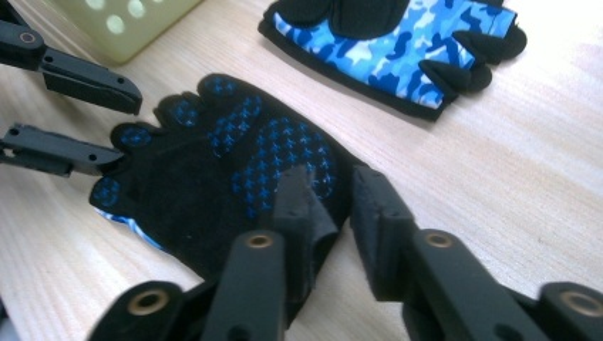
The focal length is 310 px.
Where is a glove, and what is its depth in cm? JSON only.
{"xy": [189, 188], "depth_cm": 11.5}
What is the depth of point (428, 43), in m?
0.145
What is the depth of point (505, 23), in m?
0.140
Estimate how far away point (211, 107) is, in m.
0.150
